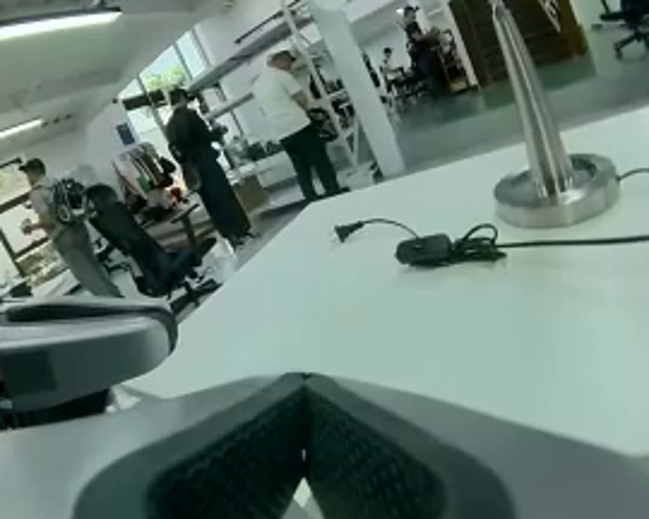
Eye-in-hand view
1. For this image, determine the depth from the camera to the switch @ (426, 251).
40 centimeters
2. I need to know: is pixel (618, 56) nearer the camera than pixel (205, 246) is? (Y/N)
N
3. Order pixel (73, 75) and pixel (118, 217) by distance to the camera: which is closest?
pixel (118, 217)
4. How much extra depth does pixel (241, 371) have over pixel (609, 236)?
10 centimeters
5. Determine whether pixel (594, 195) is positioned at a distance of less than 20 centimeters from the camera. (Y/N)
N
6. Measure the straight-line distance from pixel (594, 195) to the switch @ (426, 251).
20 centimeters
